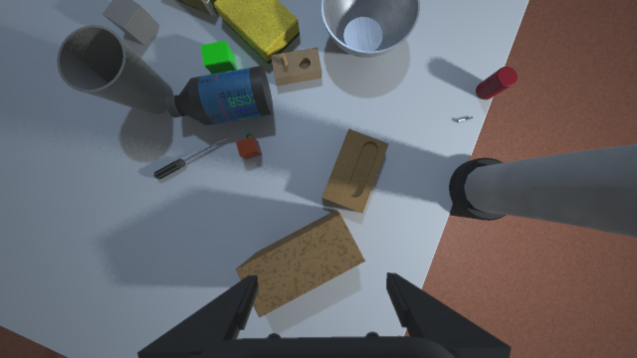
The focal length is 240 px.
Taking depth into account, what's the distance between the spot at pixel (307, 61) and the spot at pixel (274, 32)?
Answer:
Roughly 61 millimetres.
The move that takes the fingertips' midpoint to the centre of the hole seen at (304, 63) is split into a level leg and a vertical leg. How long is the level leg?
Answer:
Roughly 247 millimetres.
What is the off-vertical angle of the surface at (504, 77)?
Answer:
Roughly 89°.
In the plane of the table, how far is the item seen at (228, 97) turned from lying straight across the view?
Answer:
Roughly 9°.
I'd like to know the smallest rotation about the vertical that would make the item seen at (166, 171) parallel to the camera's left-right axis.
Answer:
Roughly 29°.
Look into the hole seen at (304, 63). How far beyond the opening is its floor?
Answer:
Roughly 9 millimetres.
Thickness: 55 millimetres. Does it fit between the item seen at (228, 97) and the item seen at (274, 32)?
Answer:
Nope.
